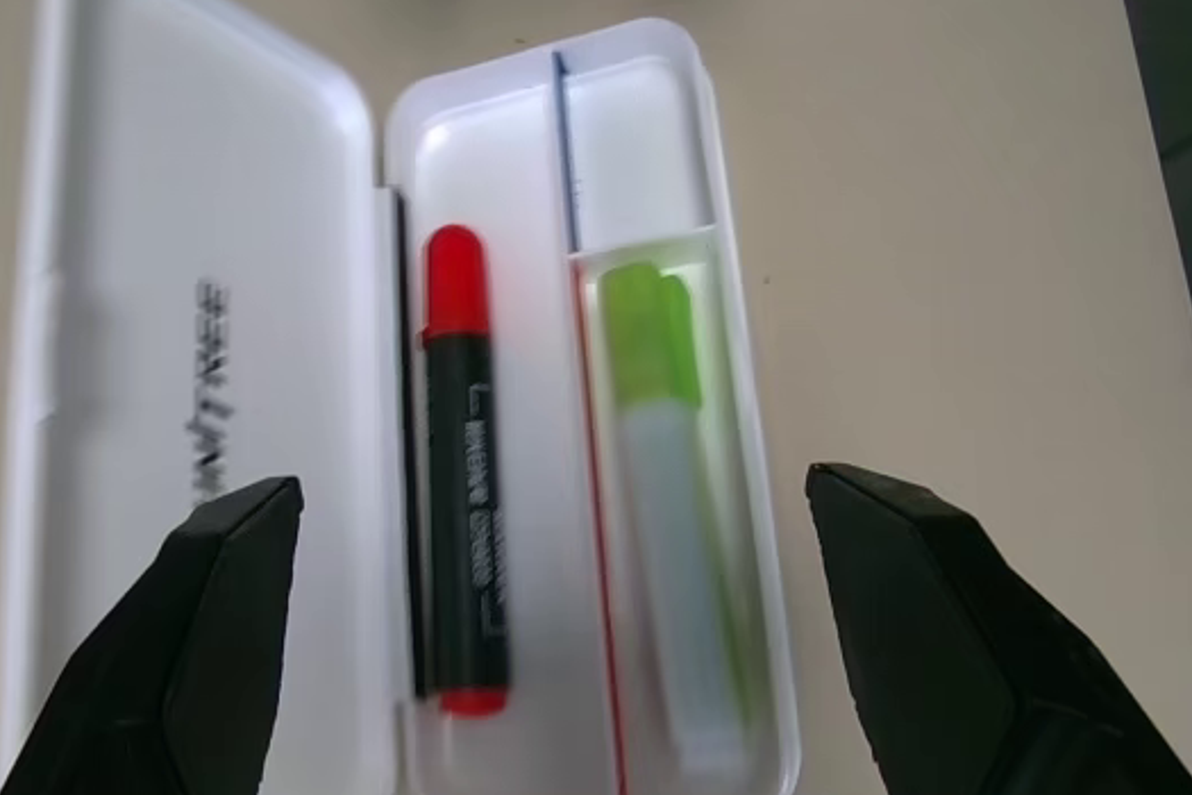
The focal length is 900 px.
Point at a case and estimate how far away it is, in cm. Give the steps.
Location: (219, 307)
Edge pixels: (11, 394), (760, 430)
Span in pixels = √((760 − 11)² + (430 − 394)²) = 750 px
Physical span ≈ 15.4 cm
Distance from the camera = focal length × physical span ÷ span in pixels = 900 × 15.4 ÷ 750 = 18.5 cm
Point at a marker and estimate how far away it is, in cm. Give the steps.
Location: (466, 532)
Edge pixels: (454, 225), (473, 716)
Span in pixels = √((473 − 454)² + (716 − 225)²) = 491 px
Physical span ≈ 12.1 cm
Distance from the camera = focal length × physical span ÷ span in pixels = 900 × 12.1 ÷ 491 = 22.2 cm
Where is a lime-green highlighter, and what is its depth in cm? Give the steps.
Location: (641, 300)
Edge pixels: (640, 265), (707, 771)
Span in pixels = √((707 − 640)² + (771 − 265)²) = 510 px
Physical span ≈ 11.3 cm
Distance from the camera = focal length × physical span ÷ span in pixels = 900 × 11.3 ÷ 510 = 19.9 cm
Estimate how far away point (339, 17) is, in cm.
27.1
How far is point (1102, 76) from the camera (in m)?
0.199
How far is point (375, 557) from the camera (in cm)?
21.2
